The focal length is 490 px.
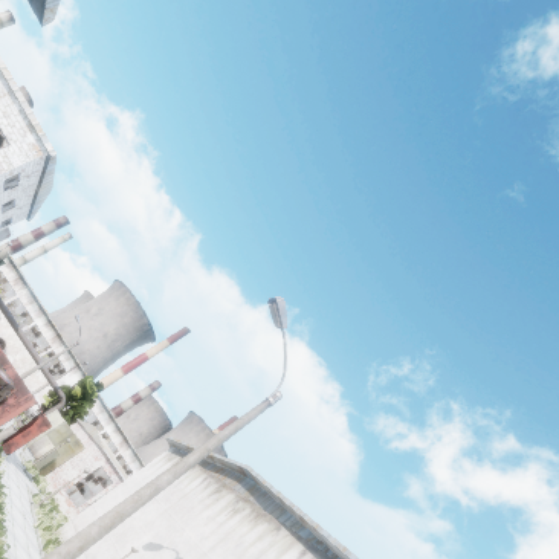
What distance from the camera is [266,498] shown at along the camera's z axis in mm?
18231

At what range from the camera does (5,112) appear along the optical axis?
25.8 m

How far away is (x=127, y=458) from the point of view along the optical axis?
66.2 metres

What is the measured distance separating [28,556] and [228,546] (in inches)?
296

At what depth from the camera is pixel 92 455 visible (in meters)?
33.6

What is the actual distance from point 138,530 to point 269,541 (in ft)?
24.0

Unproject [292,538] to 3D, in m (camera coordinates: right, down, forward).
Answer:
(0.43, 8.77, 15.57)

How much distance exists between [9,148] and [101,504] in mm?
19636

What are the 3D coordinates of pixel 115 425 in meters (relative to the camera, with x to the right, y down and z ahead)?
(-23.91, 21.15, 65.81)

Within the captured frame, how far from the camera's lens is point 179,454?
25059 millimetres

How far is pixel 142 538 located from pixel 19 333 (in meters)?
31.7

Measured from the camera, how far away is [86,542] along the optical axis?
1023 cm

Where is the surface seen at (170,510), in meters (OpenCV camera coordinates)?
(-4.89, 10.38, 20.09)

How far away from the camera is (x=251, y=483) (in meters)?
19.7

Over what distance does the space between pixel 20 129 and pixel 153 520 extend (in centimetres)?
2147

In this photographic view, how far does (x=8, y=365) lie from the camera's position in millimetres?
26553

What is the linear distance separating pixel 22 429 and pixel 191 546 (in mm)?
15318

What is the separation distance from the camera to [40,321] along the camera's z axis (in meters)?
61.9
